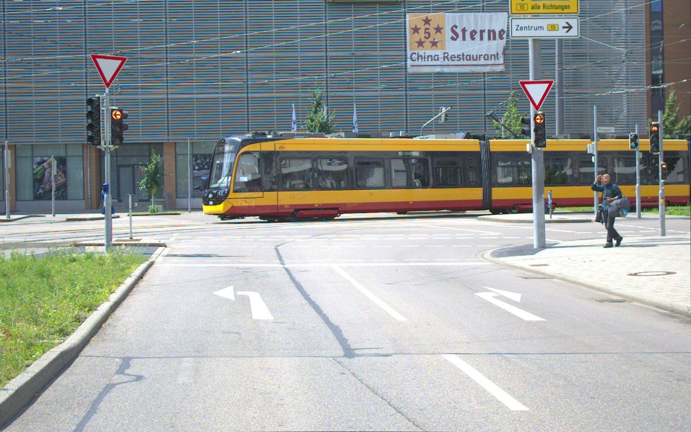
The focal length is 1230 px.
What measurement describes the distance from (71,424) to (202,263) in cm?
1601

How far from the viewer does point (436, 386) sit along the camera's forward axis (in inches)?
377

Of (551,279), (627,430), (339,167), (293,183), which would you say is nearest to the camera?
(627,430)

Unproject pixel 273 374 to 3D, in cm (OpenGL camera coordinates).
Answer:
(-57, -134, -1016)

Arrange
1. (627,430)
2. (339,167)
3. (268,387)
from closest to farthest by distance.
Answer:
(627,430) → (268,387) → (339,167)

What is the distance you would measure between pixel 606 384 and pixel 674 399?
765 millimetres

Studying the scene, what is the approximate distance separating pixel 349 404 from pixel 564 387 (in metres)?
1.84

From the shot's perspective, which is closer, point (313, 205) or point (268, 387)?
point (268, 387)

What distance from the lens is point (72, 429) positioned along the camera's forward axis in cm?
796

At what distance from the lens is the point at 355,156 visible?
164 ft

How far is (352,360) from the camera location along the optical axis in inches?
439

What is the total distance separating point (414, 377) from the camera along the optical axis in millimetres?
10152

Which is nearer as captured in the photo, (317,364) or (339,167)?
(317,364)

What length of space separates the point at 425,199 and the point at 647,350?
39.7 metres

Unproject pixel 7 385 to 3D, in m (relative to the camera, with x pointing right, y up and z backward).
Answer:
(-2.34, -1.21, -8.59)

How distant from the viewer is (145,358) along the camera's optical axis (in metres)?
11.2

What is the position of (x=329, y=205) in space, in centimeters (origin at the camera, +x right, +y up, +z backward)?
(-57, 26, -4939)

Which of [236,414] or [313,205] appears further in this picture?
[313,205]

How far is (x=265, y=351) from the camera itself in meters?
11.6

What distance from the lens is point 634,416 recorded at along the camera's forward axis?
855 centimetres

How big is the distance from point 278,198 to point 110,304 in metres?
33.1

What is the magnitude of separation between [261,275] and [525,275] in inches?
182

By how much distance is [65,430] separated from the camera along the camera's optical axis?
7877 mm
